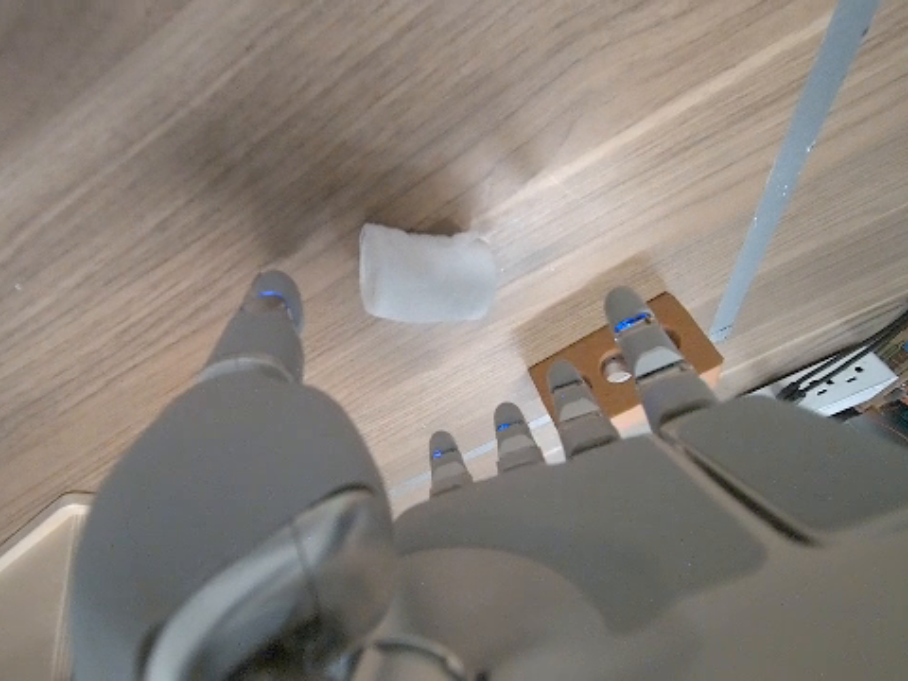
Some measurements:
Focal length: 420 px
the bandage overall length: 5.7 cm.
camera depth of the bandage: 15.9 cm.
